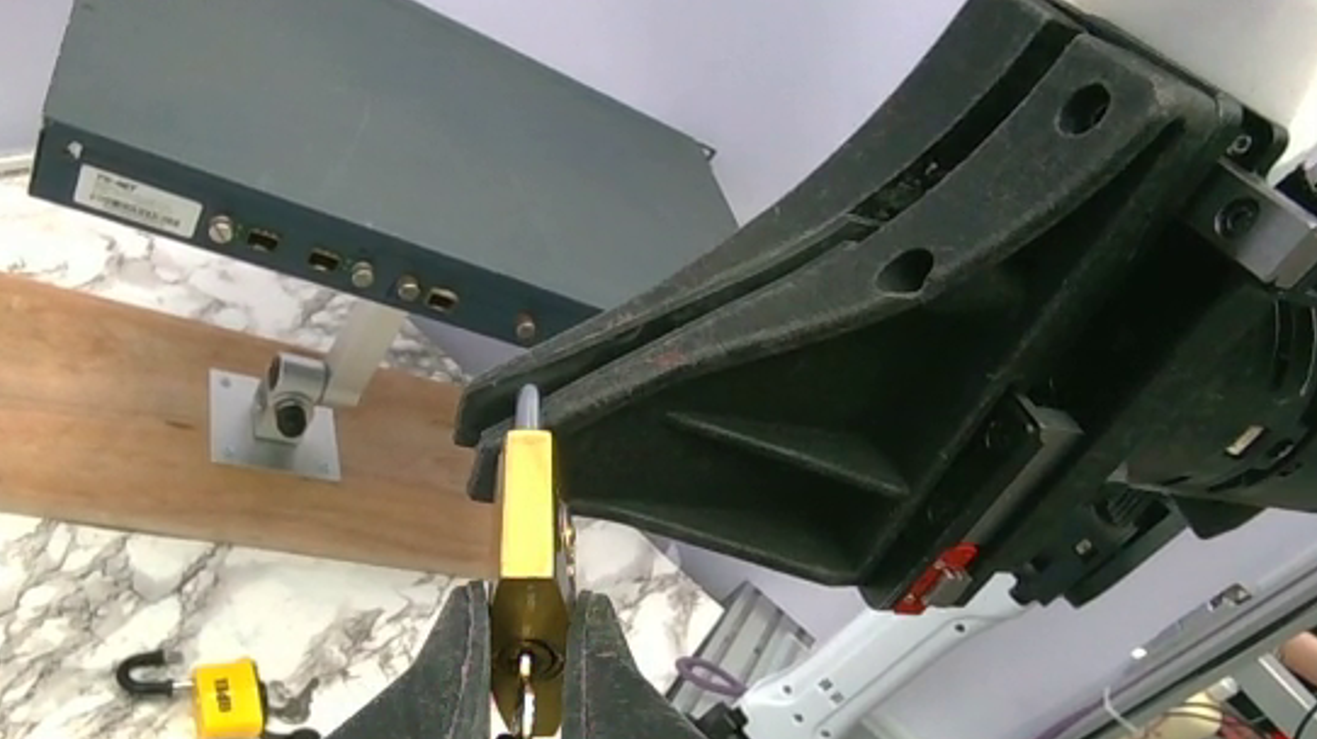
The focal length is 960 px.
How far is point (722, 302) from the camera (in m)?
0.16
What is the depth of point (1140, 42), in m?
0.15
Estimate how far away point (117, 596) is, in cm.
60.6
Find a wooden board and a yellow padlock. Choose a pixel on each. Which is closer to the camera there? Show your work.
Wooden board: at (76, 392), depth ≈ 67.6 cm
Yellow padlock: at (227, 691), depth ≈ 57.7 cm
Compare the depths: 57.7 < 67.6
Closer to the camera: yellow padlock
